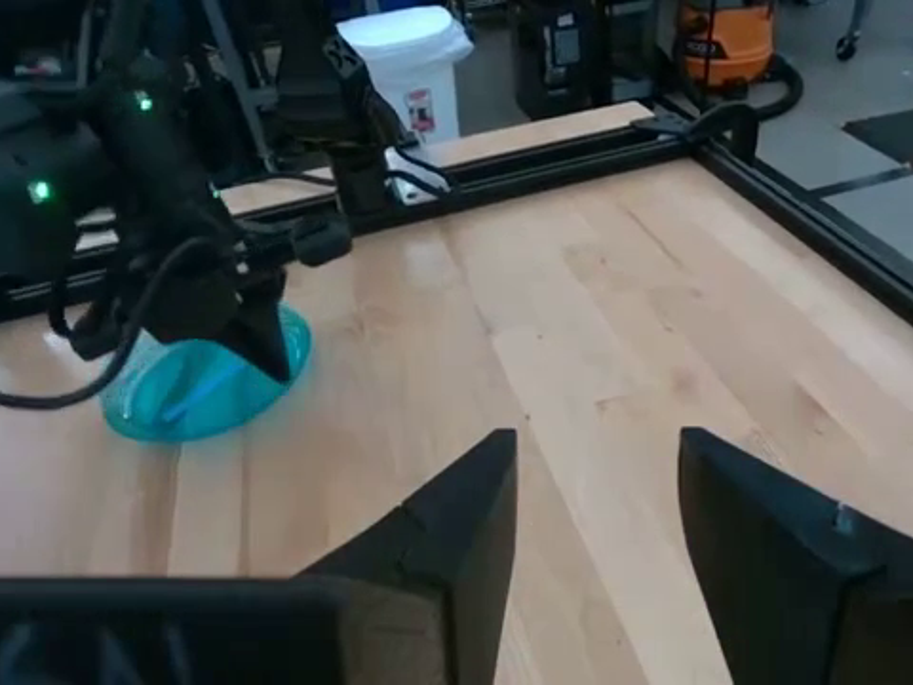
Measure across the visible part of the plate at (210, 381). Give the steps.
Actual size ≈ 15.2 cm
Opposite edges: (102, 404), (311, 355)
Apparent size = sqrt((311 - 102)^2 + (404 - 355)^2) = 215 px
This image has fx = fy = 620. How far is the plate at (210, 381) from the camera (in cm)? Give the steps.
Depth = focal length * actual size / apparent size = 620 * 15.2 / 215 = 43.8 cm
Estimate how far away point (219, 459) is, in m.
0.416
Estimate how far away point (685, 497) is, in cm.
10.1
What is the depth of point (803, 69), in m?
3.135
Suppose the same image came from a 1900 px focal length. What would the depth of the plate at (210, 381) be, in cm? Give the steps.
Depth = focal length * actual size / apparent size = 1900 * 15.2 / 215 = 134.3 cm
